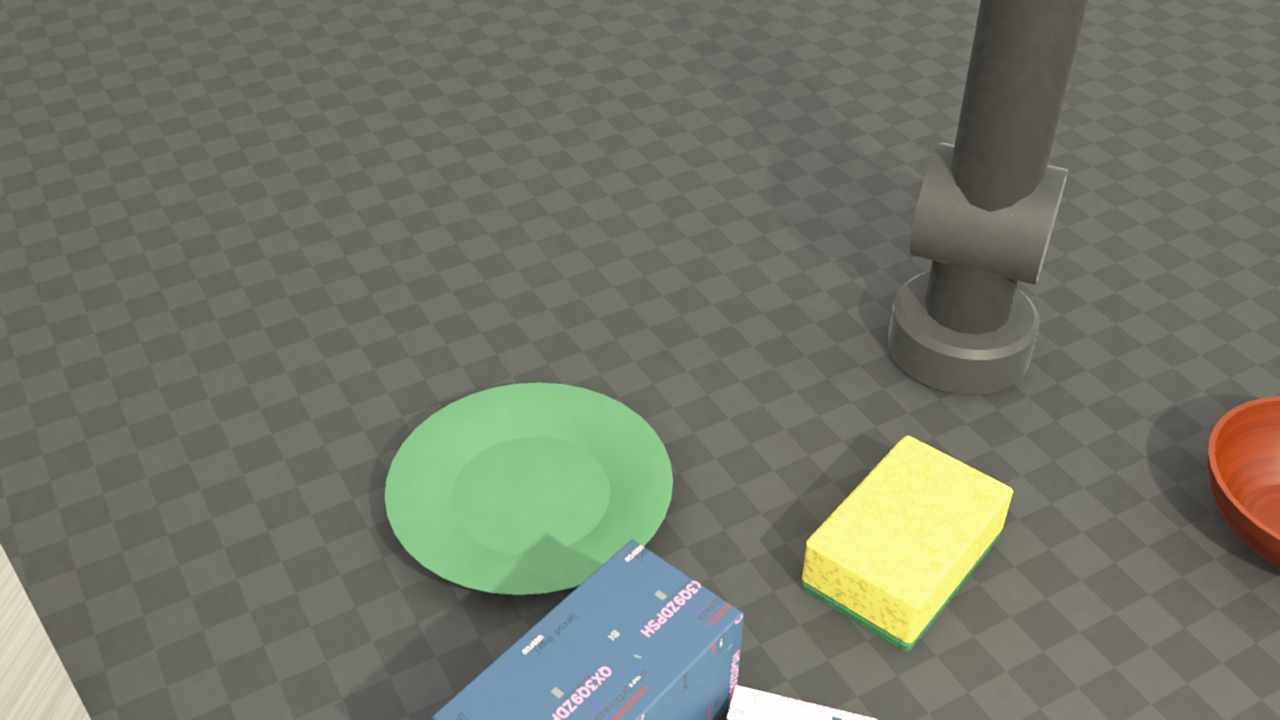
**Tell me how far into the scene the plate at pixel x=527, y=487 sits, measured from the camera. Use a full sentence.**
The plate at pixel x=527, y=487 lies at roughly 68 centimetres from the camera.

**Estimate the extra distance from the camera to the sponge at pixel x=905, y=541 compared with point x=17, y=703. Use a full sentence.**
Depth-wise, the sponge at pixel x=905, y=541 exceeds point x=17, y=703 by 9 centimetres.

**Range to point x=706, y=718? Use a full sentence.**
The depth of point x=706, y=718 is 57 centimetres.

